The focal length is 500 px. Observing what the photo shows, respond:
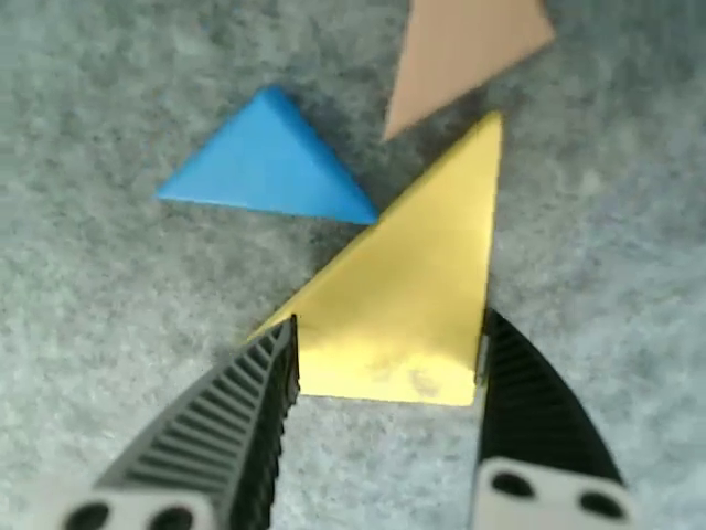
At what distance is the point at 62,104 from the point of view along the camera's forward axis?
130mm

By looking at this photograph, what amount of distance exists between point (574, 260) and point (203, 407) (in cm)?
10.0

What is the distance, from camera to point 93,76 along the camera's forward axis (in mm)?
126

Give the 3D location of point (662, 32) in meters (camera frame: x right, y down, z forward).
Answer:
(0.069, -0.053, 0.110)

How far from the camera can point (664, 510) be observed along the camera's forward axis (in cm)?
16.5

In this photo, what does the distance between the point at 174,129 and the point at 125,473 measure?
85mm

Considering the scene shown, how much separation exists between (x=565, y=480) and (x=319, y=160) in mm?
86

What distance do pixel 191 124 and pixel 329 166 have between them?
3.8cm

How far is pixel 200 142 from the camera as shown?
0.13 metres

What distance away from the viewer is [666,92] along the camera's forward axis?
11.5 cm

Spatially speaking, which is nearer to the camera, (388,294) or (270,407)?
(270,407)

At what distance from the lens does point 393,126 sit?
0.12 meters

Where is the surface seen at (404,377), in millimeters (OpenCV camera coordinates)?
(15, 31, 144)

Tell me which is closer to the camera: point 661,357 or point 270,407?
point 270,407

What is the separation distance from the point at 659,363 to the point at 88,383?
0.18 meters

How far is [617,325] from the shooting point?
13.9 centimetres

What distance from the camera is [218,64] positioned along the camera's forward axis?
12.3cm

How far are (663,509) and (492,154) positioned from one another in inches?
5.38

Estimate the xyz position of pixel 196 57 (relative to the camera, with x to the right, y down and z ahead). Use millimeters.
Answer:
(-38, -52, 123)

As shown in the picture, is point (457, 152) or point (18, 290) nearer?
point (457, 152)

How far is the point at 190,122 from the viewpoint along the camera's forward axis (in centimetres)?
12.9
